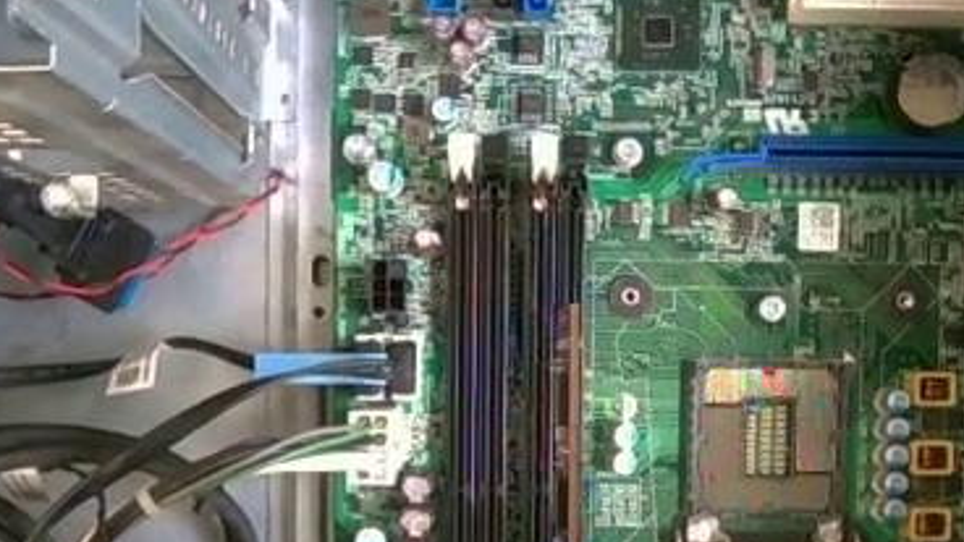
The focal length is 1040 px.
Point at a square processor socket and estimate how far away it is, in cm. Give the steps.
Location: (766, 441)
Edges: (690, 443), (842, 443)
Apparent size = 842 - 690 = 152 px
Actual size ≈ 4.1 cm
Depth = focal length * actual size / apparent size = 1040 * 4.1 / 152 = 28.1 cm
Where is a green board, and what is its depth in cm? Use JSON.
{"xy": [871, 281], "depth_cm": 28.3}
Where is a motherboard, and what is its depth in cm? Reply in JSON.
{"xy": [760, 176], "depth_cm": 28.1}
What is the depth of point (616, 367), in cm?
28.3
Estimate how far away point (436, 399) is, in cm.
28.2
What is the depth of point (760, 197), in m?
0.282
